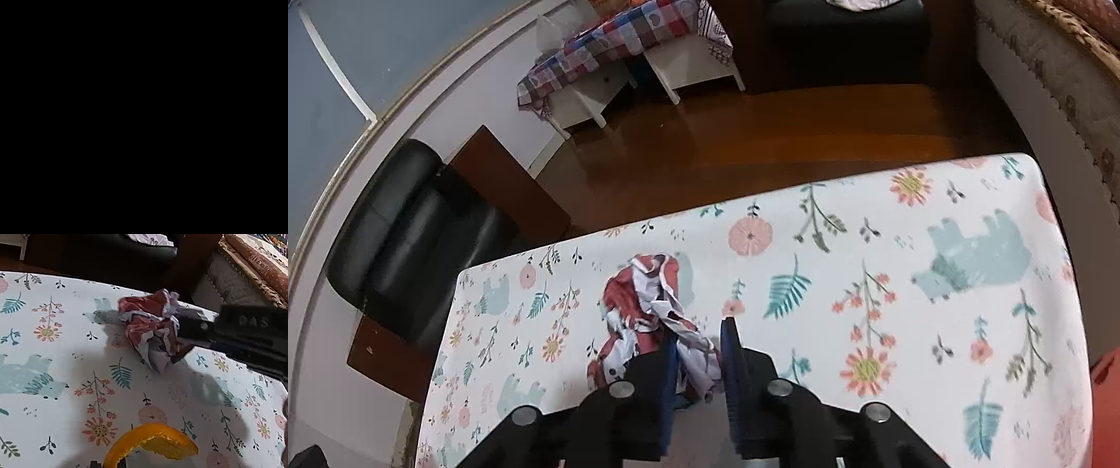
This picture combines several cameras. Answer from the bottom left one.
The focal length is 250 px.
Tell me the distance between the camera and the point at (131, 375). The depth of the point at (131, 375) is 20.0cm.
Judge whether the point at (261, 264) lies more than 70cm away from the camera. yes
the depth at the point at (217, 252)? The distance between the lens and the point at (217, 252) is 126.1cm.
